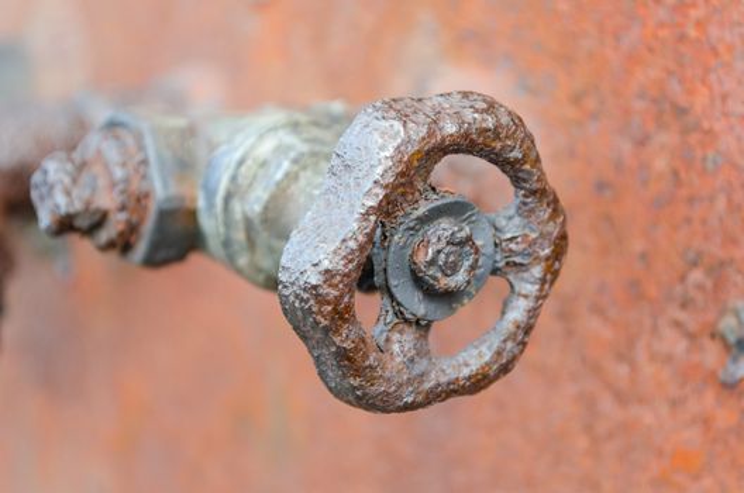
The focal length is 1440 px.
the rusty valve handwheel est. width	6 centimetres
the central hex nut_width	1 centimetre
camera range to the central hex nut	25 centimetres
